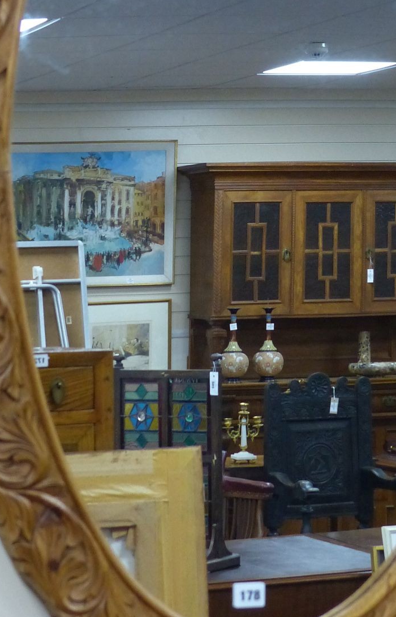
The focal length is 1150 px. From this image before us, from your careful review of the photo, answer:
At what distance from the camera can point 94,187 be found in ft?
4.52

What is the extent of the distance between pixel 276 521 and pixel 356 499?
111 millimetres

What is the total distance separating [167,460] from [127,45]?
512 millimetres

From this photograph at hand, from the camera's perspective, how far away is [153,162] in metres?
1.41

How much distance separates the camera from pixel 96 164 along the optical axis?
1384mm

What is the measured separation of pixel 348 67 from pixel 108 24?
332 mm

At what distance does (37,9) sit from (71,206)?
0.24 metres

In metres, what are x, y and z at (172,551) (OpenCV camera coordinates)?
(-0.03, 0.29, 1.42)

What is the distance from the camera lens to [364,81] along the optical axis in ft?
4.91

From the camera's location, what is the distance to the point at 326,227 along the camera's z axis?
148cm

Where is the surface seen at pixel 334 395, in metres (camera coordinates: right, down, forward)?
(0.17, 0.11, 1.49)

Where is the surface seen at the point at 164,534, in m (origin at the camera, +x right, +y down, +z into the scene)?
(-0.04, 0.27, 1.41)

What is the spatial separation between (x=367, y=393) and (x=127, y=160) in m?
0.43

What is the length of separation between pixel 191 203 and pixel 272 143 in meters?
0.14

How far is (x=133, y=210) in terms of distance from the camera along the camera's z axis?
55.1 inches

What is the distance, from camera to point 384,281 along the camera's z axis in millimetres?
1486

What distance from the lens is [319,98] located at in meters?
1.49

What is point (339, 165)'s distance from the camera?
4.87ft
